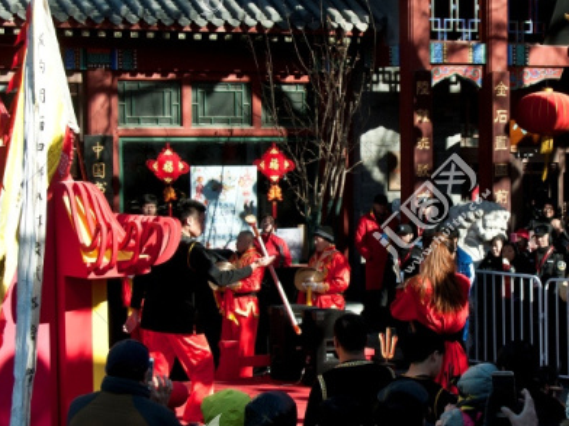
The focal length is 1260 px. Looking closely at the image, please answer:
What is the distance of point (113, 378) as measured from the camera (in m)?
5.30

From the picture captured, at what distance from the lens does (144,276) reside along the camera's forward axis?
9.83m

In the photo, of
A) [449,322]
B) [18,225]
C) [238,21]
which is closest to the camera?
[18,225]

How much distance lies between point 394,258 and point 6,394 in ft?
23.0

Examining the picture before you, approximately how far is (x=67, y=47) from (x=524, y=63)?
5.63 metres

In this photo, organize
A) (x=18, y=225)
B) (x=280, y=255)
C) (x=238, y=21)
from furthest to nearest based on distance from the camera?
(x=238, y=21), (x=280, y=255), (x=18, y=225)

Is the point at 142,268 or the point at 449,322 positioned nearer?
the point at 142,268

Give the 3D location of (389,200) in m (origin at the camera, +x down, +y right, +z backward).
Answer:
(-0.16, 1.40, -16.79)

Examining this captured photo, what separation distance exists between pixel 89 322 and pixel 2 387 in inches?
22.0

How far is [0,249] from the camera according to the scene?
6.35 metres

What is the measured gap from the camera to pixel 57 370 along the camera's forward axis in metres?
6.98

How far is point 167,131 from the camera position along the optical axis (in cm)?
1586

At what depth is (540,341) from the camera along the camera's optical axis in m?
10.7

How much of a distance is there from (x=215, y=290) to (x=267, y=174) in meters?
4.20

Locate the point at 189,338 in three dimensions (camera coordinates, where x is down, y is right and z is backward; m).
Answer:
(0.94, -0.70, -9.58)

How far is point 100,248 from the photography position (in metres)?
6.75

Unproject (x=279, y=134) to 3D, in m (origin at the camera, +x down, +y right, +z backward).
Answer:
(-1.01, -0.06, -16.22)

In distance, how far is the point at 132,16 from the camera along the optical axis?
1493 cm

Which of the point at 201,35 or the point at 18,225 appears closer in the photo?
the point at 18,225

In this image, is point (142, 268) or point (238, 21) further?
point (238, 21)

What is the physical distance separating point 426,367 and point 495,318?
5.23 metres

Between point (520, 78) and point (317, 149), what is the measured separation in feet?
9.02

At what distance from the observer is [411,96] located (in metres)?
15.6
